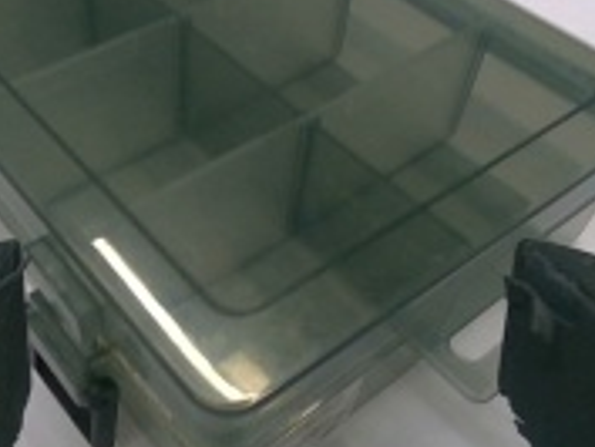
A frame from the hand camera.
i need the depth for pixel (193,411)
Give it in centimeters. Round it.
11 cm
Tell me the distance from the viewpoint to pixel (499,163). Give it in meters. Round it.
0.15 m
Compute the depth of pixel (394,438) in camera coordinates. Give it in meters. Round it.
0.16 m
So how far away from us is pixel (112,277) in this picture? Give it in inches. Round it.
5 in
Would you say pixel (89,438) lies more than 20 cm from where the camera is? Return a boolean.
false
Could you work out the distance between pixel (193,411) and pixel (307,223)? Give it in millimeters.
60 mm
